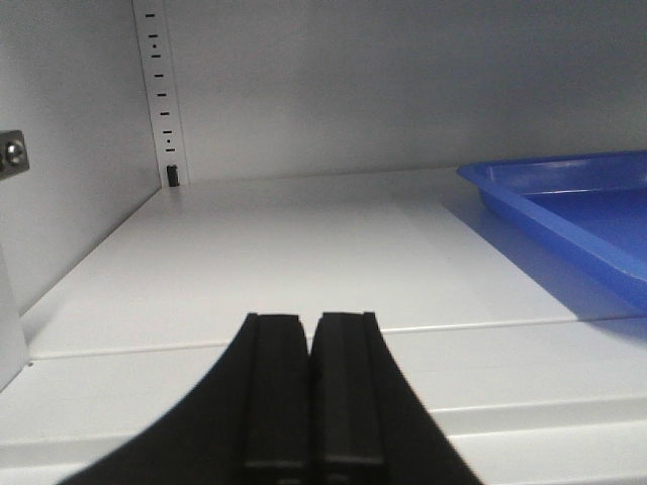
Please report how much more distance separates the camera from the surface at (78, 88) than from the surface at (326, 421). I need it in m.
0.288 metres.
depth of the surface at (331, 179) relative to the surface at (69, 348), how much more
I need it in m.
0.315 metres.
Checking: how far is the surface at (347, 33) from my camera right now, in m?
0.529 metres.
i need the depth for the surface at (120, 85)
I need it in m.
0.454 metres.
